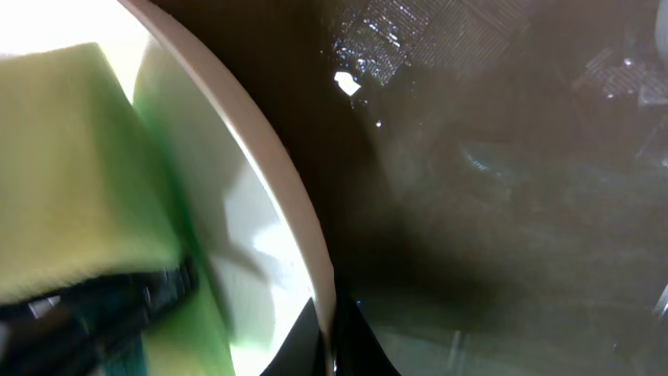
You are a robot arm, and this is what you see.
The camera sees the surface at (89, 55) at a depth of 3 inches.
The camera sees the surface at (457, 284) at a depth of 3 inches.
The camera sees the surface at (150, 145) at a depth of 4 inches.
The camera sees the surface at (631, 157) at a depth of 2 inches.
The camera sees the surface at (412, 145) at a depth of 3 inches.
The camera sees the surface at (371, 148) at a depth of 3 inches.
